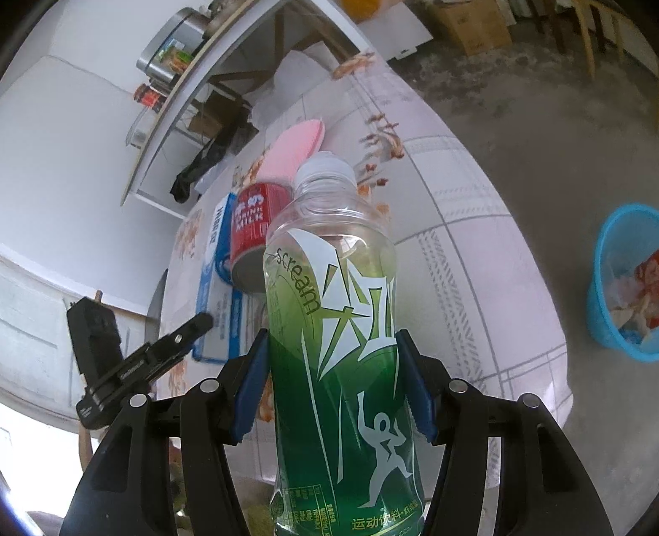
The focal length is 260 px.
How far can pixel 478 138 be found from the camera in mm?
636

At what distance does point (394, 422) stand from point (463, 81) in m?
1.150

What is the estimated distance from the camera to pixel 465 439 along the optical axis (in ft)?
0.166

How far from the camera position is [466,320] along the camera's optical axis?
0.121 meters

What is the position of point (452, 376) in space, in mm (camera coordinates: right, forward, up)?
(63, 114, -55)

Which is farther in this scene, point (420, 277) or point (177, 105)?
point (177, 105)

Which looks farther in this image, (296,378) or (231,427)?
(296,378)

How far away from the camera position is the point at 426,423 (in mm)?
68

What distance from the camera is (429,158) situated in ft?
0.593

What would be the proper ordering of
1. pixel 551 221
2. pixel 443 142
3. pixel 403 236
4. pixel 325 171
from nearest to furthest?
1. pixel 325 171
2. pixel 403 236
3. pixel 443 142
4. pixel 551 221

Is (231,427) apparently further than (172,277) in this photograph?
No

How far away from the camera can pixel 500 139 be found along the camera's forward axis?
0.582m

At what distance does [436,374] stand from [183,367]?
0.383 m

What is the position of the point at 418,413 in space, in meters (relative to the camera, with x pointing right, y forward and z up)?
(0.031, 0.076, -0.050)

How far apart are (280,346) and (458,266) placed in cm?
10.4

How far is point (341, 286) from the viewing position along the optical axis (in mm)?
102

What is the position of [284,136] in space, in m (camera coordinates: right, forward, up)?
(-0.059, 0.300, 0.169)

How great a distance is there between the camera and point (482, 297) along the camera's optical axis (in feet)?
0.401

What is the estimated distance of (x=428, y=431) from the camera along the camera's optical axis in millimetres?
66

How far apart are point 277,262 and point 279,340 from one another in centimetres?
3.4

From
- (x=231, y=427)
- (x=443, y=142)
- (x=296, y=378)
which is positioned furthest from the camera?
(x=443, y=142)

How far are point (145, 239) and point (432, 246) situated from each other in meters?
1.726

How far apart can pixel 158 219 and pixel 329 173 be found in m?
1.748
